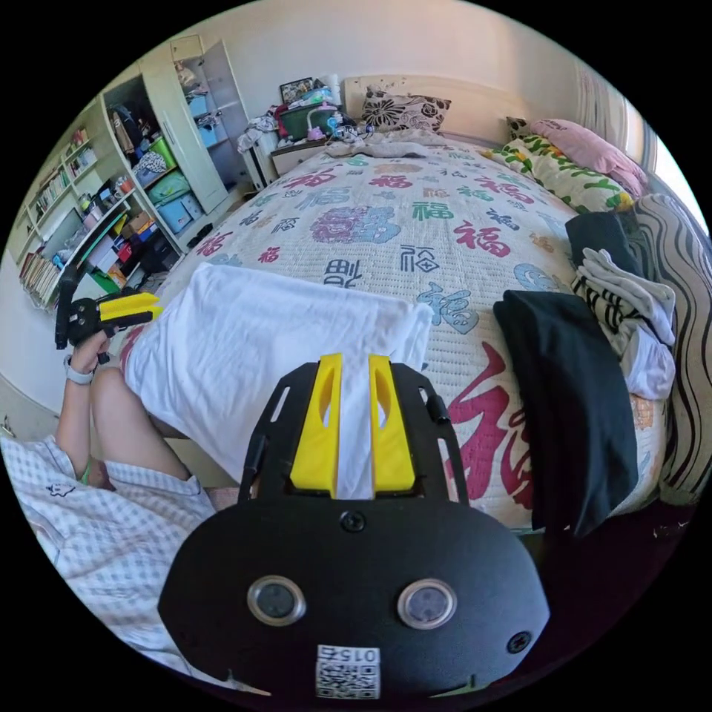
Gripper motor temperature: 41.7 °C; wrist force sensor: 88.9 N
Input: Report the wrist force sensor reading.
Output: 88.9 N
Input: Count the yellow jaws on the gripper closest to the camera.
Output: There are two yellow jaws on the nearest gripper.
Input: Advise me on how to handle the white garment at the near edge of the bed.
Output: Grip it gently by an edge and lift it slowly so the soft fabric doesn't bunch up or snag.
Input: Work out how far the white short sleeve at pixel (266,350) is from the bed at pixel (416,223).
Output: 352 millimetres.
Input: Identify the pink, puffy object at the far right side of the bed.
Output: It looks like a pink pillow.
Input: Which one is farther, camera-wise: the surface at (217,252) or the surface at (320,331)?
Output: The surface at (217,252).
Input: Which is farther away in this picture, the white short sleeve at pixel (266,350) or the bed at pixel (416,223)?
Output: The bed.
